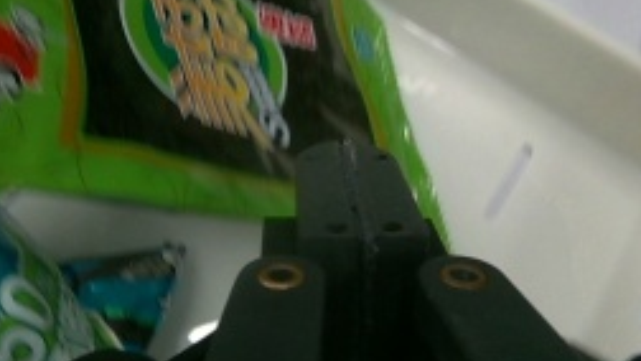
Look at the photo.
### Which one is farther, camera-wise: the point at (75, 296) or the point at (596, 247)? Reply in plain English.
Between the point at (75, 296) and the point at (596, 247), the greater distance from the camera belongs to the point at (596, 247).

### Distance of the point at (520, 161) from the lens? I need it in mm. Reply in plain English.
The camera is separated from the point at (520, 161) by 197 millimeters.

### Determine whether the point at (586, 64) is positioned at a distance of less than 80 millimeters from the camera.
No.

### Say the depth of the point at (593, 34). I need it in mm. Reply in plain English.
Along the camera's viewing axis, the point at (593, 34) is 180 millimeters out.

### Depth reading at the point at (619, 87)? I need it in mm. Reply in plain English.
The camera is separated from the point at (619, 87) by 186 millimeters.

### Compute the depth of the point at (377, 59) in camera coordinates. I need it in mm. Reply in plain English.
The estimated depth of the point at (377, 59) from the camera is 181 millimeters.

